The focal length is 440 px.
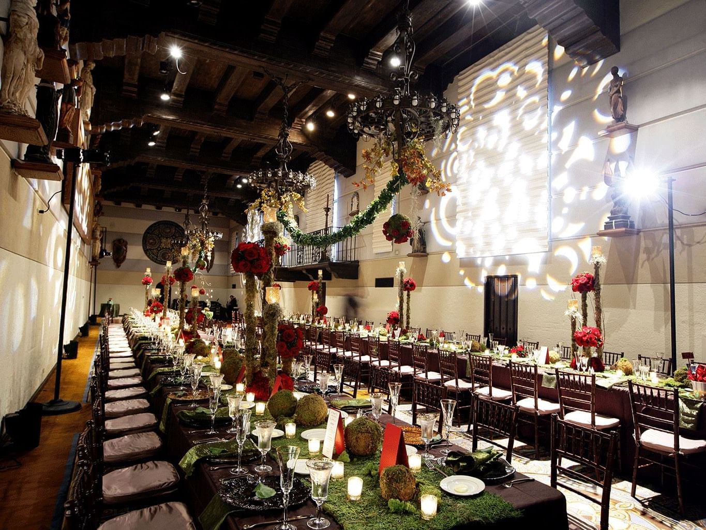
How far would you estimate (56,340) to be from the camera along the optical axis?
6.88m

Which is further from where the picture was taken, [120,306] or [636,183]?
[120,306]

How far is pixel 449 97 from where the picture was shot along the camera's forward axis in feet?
30.9

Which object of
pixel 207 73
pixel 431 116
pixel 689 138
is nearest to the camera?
pixel 431 116

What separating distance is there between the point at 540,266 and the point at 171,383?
5.99 metres

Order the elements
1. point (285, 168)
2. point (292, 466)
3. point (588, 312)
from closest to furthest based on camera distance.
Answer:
point (292, 466)
point (588, 312)
point (285, 168)

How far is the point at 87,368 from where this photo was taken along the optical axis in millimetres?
7758

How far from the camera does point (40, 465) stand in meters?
3.42

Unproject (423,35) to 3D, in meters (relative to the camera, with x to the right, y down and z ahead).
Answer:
(1.27, -4.14, 7.90)

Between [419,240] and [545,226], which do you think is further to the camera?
[419,240]

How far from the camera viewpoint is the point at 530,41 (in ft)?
24.9

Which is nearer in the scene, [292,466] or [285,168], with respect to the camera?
[292,466]

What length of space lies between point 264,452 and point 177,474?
870 mm

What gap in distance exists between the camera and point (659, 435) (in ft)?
10.8

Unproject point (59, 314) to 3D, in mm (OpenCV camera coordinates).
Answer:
(-4610, 783, 6855)

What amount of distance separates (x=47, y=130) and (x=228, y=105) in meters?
6.92

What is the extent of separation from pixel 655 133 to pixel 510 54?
326cm

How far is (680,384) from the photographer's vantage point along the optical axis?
12.1 feet

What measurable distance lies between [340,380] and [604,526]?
190cm

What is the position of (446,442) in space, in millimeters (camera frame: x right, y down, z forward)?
(472, 896, 2203)

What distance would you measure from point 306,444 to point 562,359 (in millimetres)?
4531

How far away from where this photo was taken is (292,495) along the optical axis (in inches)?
63.5

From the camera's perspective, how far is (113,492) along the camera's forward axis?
7.11 ft
